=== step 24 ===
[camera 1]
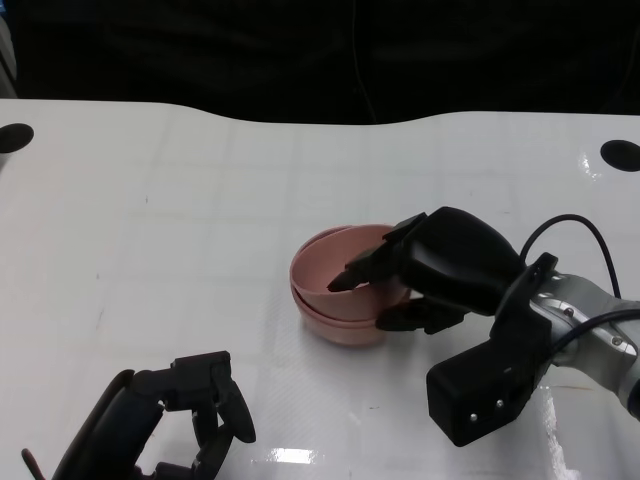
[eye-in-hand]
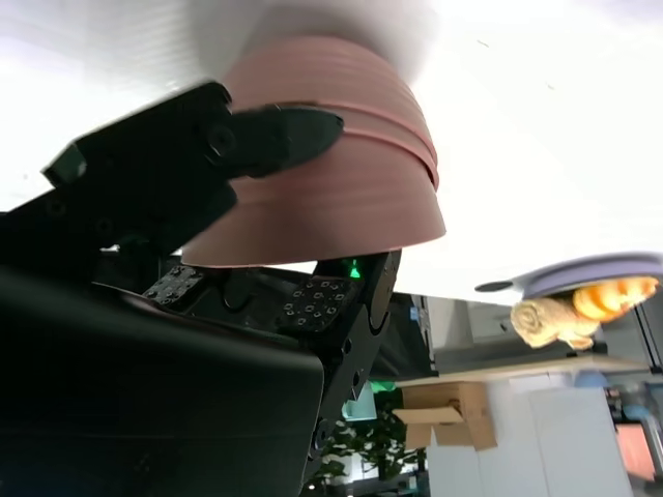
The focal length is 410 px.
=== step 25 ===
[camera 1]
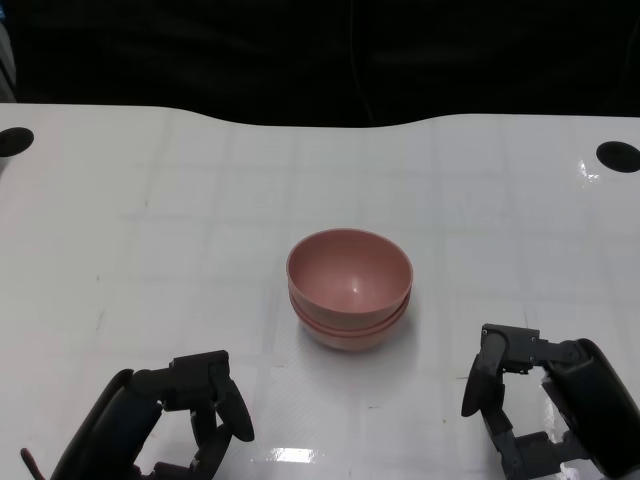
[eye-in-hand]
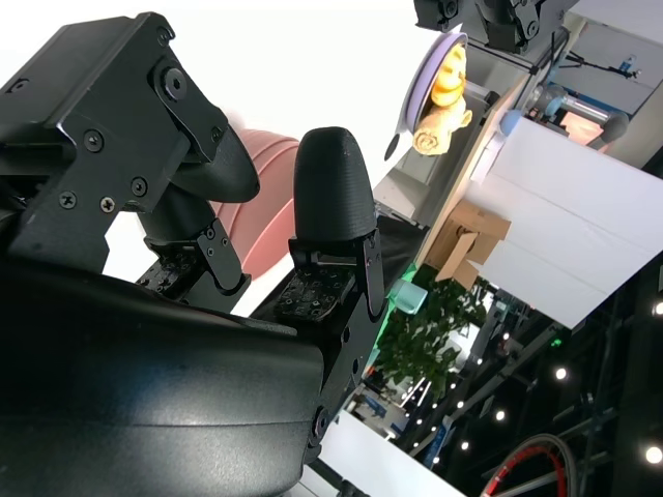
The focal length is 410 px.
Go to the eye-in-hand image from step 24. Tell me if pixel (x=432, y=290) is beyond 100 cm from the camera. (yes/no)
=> no
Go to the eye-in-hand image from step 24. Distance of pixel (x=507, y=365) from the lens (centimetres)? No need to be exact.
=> 163 cm
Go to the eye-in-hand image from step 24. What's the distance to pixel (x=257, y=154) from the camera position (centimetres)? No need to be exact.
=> 9 cm
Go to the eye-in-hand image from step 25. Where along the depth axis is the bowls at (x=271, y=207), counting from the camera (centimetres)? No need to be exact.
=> 27 cm
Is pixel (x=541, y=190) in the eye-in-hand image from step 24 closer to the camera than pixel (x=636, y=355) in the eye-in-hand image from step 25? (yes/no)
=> yes
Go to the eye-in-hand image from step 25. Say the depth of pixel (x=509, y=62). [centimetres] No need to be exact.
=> 192 cm
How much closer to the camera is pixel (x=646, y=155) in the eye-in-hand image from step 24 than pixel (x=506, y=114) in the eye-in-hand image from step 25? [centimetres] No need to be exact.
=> 154 cm
